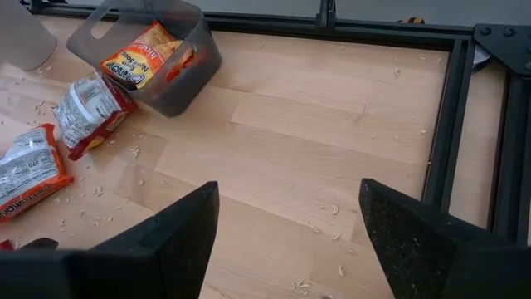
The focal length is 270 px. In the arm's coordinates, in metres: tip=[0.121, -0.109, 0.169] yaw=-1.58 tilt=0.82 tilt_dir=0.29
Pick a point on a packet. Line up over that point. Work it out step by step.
Packet: pixel (34, 177)
Where the gripper would land: (330, 238)
Offset right in the image ≈ -0.389 m
Offset up in the image ≈ 0.083 m
Image right, in the arm's axes = (cos(yaw), sin(yaw)) = (cos(-1.58), sin(-1.58)) = (-0.009, -1.000)
Image up, in the arm's axes = (-sin(yaw), cos(yaw)) = (1.000, -0.009)
Move = offset right * image right + offset up * image up = -0.389 * (-0.009, -1.000) + 0.083 * (1.000, -0.009) = (0.087, 0.388) m
New position = tip + move = (0.121, -0.109) + (0.087, 0.388) = (0.208, 0.279) m
Distance to move = sqrt(0.087^2 + 0.388^2) = 0.398 m
Lined up before the move (within 0.02 m)? 0.398 >= 0.02, so no
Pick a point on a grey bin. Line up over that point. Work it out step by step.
Grey bin: pixel (168, 95)
Where the gripper would land: (330, 238)
Offset right in the image ≈ -0.191 m
Offset up in the image ≈ 0.179 m
Image right, in the arm's axes = (cos(yaw), sin(yaw)) = (cos(-1.58), sin(-1.58)) = (-0.009, -1.000)
Image up, in the arm's axes = (-sin(yaw), cos(yaw)) = (1.000, -0.009)
Move = offset right * image right + offset up * image up = -0.191 * (-0.009, -1.000) + 0.179 * (1.000, -0.009) = (0.181, 0.189) m
New position = tip + move = (0.121, -0.109) + (0.181, 0.189) = (0.302, 0.080) m
Distance to move = sqrt(0.181^2 + 0.189^2) = 0.262 m
Lined up before the move (within 0.02 m)? 0.262 >= 0.02, so no
